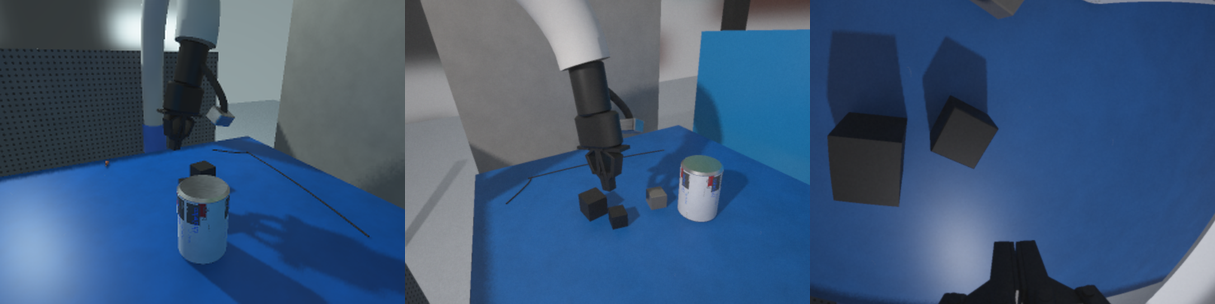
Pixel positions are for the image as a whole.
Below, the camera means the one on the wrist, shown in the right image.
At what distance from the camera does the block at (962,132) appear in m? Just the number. 0.142
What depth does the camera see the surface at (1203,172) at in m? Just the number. 0.331
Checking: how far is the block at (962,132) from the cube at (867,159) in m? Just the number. 0.057
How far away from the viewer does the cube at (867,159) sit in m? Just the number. 0.117
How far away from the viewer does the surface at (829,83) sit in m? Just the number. 0.127
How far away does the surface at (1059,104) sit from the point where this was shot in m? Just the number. 0.189
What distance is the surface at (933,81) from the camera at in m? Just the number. 0.151
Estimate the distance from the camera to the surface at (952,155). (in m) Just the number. 0.146
